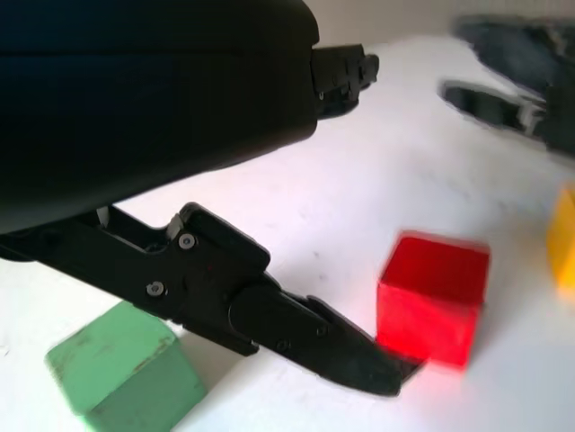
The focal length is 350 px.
20 in — is point 510,203 closer than that to the camera? Answer yes or no.
yes
What is the direct line distance between point 510,203 and point 510,220? (Unit: inches) Tell me briefly.
The distance from point 510,203 to point 510,220 is 0.7 in.
In this image, which is closer: point 211,364 or point 510,220? Tell me briefly.
Between point 211,364 and point 510,220, the one more in the foreground is point 211,364.
